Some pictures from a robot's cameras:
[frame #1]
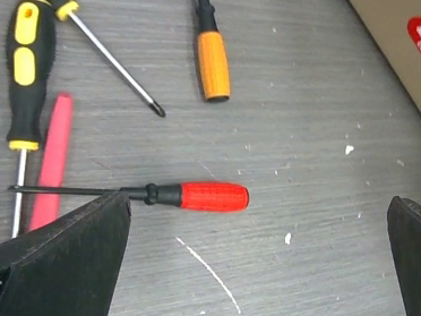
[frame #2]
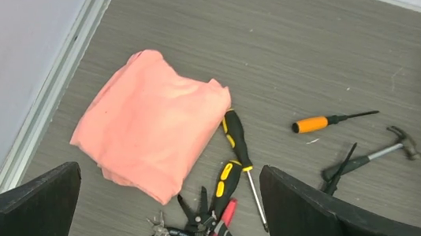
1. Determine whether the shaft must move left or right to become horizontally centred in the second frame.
Left.
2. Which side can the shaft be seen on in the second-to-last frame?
Left.
